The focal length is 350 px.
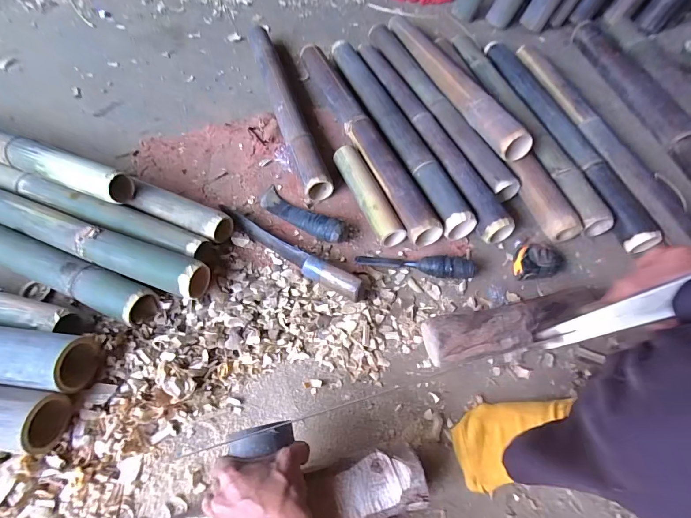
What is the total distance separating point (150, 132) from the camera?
2.721ft

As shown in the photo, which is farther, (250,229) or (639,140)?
(639,140)

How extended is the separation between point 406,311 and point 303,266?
0.185 m

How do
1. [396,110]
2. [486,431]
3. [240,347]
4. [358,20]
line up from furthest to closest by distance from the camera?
[358,20]
[396,110]
[240,347]
[486,431]

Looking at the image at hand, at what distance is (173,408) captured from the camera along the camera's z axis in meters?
0.470

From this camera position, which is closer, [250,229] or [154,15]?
[250,229]

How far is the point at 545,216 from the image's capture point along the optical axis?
0.606 meters

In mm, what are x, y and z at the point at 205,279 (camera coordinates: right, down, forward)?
(-216, 32, 538)

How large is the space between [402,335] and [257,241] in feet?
0.998

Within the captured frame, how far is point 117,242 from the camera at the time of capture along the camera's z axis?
1.801 ft

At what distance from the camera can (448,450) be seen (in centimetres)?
46.2

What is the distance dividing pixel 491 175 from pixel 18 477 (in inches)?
31.87

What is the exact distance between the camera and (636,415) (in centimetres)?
14.2

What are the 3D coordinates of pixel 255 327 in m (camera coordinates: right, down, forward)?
(-0.139, 0.106, 0.537)

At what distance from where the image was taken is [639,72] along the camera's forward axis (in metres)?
0.765

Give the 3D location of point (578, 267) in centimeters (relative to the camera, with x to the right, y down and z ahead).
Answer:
(40.3, 1.4, 60.2)

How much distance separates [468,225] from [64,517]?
2.260ft

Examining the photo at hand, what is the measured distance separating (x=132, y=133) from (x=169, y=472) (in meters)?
0.737

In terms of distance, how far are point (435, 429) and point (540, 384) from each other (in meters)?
0.177

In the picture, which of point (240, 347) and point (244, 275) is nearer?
point (240, 347)

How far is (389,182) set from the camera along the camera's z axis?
2.060 ft

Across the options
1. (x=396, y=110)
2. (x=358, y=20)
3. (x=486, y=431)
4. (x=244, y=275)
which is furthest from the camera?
(x=358, y=20)

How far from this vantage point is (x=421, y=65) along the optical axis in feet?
2.740
